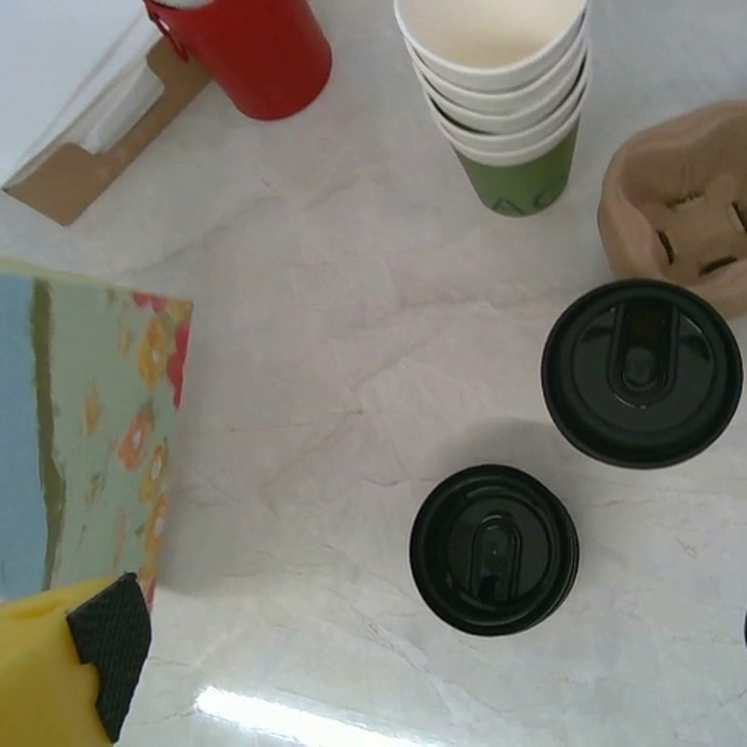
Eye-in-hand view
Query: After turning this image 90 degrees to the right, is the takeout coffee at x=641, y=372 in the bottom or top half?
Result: Bottom
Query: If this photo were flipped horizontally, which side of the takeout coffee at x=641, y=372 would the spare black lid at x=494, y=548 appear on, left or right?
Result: Right
